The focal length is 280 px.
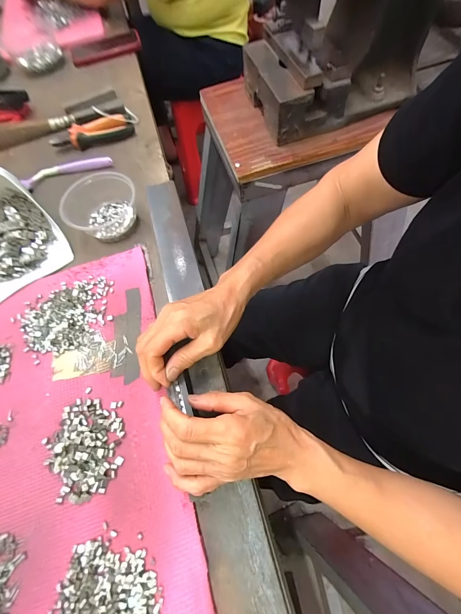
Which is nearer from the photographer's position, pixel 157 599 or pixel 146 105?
pixel 157 599

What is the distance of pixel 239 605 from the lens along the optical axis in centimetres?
24.2

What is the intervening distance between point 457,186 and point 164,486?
1.215 ft

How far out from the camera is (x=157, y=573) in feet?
0.81

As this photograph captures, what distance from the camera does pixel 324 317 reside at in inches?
18.75

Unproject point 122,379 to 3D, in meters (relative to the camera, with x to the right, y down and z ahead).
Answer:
(-0.126, 0.085, 0.322)

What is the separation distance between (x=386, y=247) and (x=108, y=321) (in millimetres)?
778

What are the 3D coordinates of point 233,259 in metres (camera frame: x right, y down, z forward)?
(0.008, -0.116, 0.675)

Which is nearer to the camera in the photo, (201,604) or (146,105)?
(201,604)

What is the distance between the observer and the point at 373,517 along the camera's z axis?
9.75 inches

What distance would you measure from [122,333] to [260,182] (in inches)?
15.00

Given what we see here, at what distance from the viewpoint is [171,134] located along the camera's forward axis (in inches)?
51.26

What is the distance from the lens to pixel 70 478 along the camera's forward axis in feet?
0.91

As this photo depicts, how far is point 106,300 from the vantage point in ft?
1.20

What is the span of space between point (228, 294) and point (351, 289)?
0.28 meters

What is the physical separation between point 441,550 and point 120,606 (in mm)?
274

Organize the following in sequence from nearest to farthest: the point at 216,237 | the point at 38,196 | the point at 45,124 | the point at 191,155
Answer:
the point at 38,196, the point at 45,124, the point at 216,237, the point at 191,155

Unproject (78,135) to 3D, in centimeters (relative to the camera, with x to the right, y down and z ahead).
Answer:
(-27.5, -31.1, 50.0)

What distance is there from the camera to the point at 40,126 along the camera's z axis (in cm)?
53.3

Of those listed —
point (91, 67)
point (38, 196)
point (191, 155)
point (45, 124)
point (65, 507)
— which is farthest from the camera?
point (191, 155)

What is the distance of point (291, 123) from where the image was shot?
49.3cm

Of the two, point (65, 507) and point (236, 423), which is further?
point (65, 507)

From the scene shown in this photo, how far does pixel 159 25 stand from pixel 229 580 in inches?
50.28
